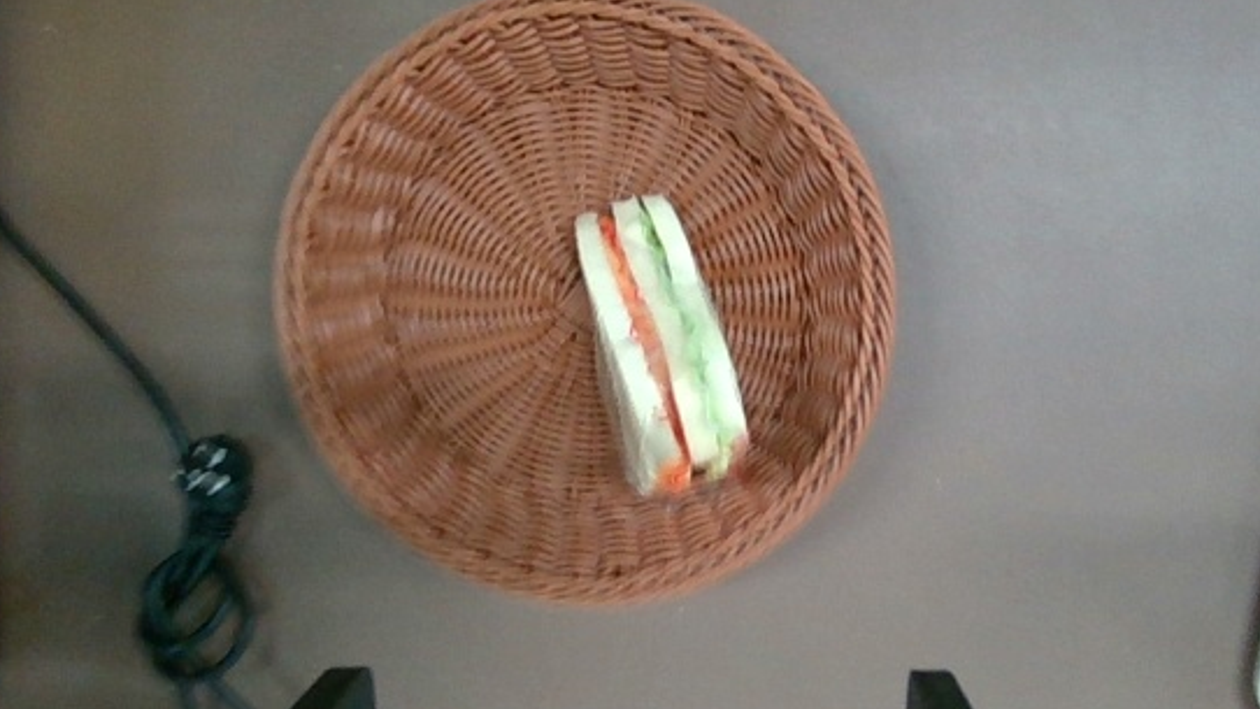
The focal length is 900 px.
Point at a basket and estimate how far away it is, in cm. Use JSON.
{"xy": [433, 310], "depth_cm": 46.7}
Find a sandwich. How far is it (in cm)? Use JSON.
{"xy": [670, 387], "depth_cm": 37.7}
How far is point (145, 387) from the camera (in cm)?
48.0
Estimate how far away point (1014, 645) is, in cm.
51.0
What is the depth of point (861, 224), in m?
0.415
